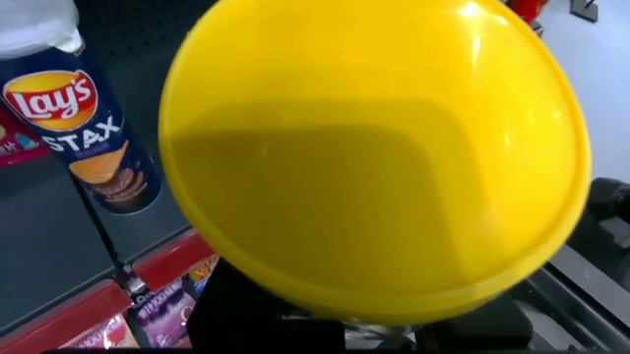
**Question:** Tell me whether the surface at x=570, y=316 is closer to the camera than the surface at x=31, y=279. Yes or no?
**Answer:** No.

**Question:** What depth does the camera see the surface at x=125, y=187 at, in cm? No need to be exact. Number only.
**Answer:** 30

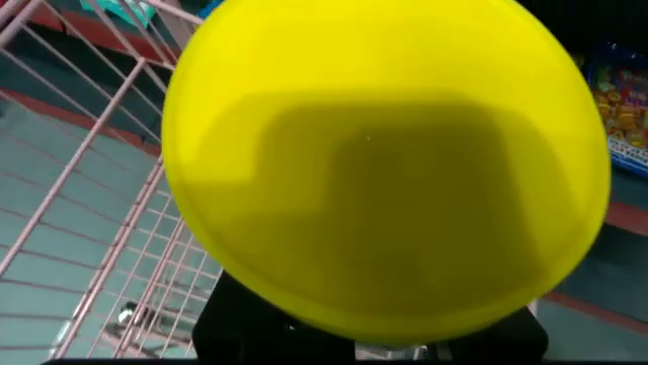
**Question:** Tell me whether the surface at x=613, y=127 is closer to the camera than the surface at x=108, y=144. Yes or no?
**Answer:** Yes.

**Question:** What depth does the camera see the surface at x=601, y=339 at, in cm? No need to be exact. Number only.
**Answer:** 92

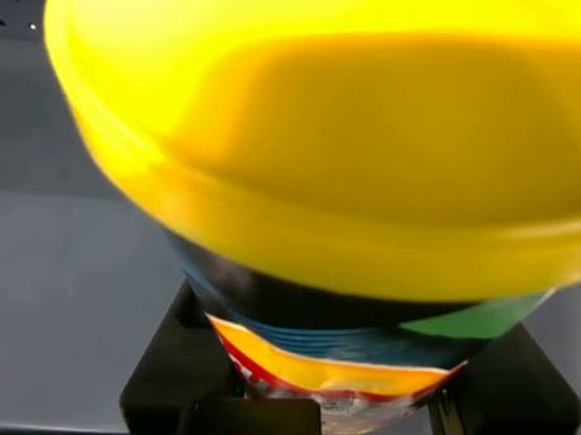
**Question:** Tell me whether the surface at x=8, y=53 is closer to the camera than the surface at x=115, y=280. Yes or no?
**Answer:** No.

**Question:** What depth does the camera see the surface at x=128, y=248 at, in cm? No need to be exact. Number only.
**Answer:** 26

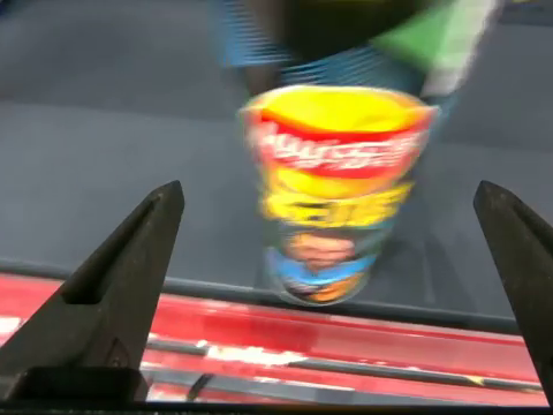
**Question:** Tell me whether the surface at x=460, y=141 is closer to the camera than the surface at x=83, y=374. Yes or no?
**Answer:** No.

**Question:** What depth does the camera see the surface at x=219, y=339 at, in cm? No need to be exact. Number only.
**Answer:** 25

